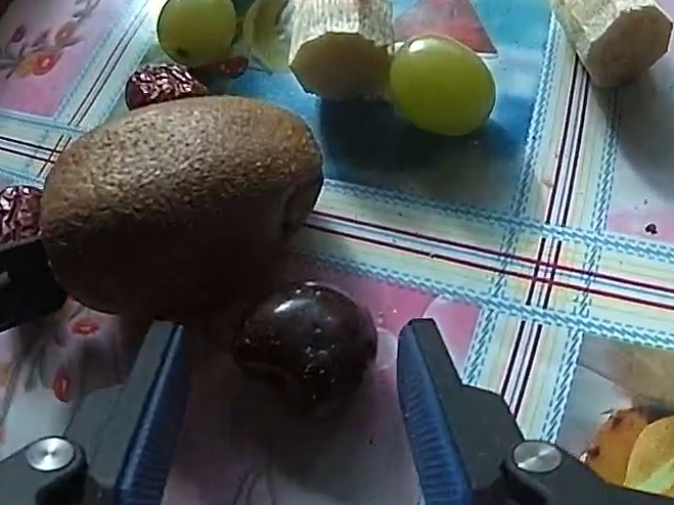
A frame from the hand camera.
Scanning the photo from its right edge to its left, does the centre come after or before the kiwi?
Before.
In a mirrored, selfie-style preview of this shot, which way from the kiwi is the dark plum: left or right?
Left.
